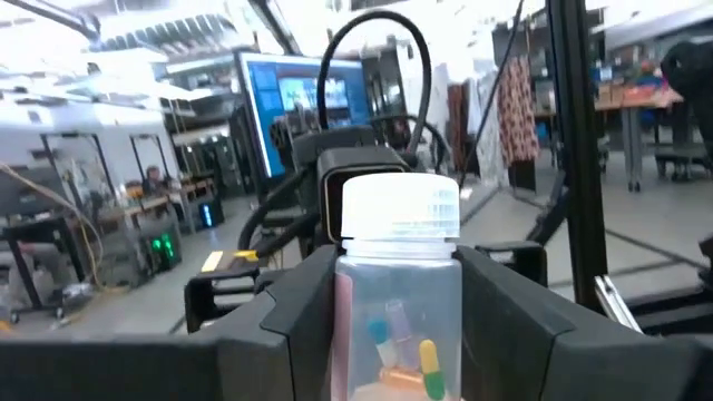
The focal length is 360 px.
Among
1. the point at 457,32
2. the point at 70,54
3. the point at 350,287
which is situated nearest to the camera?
the point at 350,287

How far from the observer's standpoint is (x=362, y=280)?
0.088 meters

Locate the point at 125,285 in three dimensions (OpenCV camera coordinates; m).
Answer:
(-2.605, 0.910, 3.978)

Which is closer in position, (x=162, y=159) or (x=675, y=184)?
(x=675, y=184)

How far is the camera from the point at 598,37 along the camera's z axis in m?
4.310

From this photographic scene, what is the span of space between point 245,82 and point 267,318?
3.927 ft

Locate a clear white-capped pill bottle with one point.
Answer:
(398, 292)

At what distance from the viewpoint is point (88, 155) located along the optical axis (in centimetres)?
441.6

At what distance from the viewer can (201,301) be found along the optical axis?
0.173 m

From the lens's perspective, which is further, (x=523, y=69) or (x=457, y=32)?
(x=457, y=32)

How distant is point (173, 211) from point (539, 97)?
522.9 centimetres

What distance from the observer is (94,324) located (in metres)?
3.093

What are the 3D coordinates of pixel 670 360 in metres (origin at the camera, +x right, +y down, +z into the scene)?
(0.034, 0.017, 0.039)

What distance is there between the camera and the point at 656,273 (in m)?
2.206

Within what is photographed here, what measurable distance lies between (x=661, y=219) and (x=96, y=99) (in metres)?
6.192

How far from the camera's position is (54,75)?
429.3cm

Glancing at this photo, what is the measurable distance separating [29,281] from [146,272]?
0.995 metres

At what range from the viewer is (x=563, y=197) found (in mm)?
477
